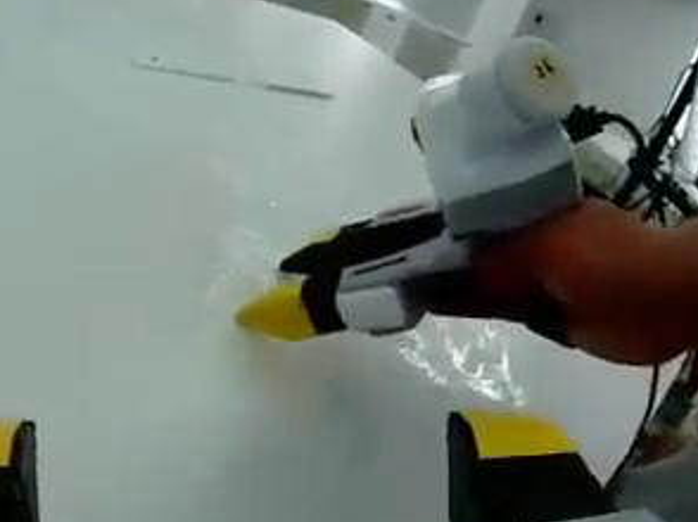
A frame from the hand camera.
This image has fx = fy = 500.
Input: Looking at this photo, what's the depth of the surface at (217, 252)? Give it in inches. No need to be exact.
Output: Its depth is about 13 in.
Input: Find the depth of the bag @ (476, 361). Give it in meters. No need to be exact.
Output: Approximately 0.36 m.
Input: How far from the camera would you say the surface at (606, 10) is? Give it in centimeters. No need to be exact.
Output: Roughly 413 cm from the viewpoint.
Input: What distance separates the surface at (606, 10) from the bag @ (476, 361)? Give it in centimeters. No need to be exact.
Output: 520 cm
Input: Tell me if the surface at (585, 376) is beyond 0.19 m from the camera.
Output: Yes
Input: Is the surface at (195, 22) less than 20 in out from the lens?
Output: No
